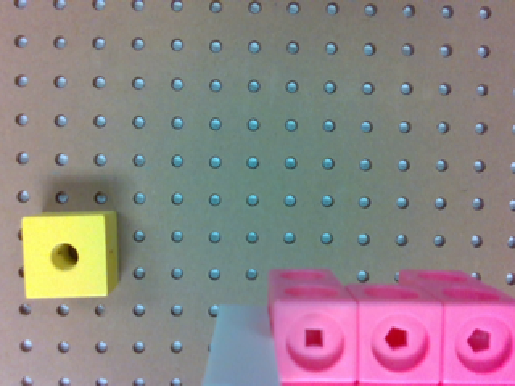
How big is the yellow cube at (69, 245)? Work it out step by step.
Real span ≈ 5.1 cm
Edge pixels: (69, 212), (71, 295)
Span in the image = √((71 - 69)² + (295 - 212)²) = 83 px
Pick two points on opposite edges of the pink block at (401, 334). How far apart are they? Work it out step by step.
Real span ≈ 1.8 cm
Edge pixels: (359, 334), (440, 334)
Span in the image = 440 - 359 = 81 px
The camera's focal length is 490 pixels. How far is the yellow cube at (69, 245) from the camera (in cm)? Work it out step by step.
Depth = focal length · real span / span in the image = 490 · 5.1 / 83 = 30.1 cm
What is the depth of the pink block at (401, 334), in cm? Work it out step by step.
Depth = focal length · real span / span in the image = 490 · 1.8 / 81 = 10.9 cm
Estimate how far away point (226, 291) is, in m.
0.337
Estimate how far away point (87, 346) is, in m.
0.337
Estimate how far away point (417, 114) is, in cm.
33.3
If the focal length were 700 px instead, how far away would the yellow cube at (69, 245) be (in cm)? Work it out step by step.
Depth = focal length · real span / span in the image = 700 · 5.1 / 83 = 43.0 cm
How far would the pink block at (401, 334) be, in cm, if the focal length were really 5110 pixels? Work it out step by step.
Depth = focal length · real span / span in the image = 5110 · 1.8 / 81 = 113.6 cm
